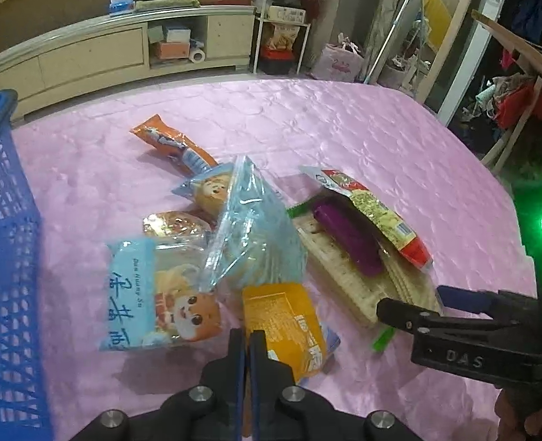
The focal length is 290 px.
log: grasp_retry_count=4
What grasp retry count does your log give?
4 retries
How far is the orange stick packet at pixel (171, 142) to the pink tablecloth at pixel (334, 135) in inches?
8.2 in.
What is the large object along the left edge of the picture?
It is something blue with a textured side, possibly a bin or basket.
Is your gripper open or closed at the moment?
I can't tell for sure.
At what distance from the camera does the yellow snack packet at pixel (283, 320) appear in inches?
5.4 in.
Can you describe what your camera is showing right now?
I see a pile of colourful wrapped packets on a table with a pale pink covering, with black gripper parts in the foreground and furniture in the background.
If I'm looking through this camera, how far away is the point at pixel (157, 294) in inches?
6.0 in.
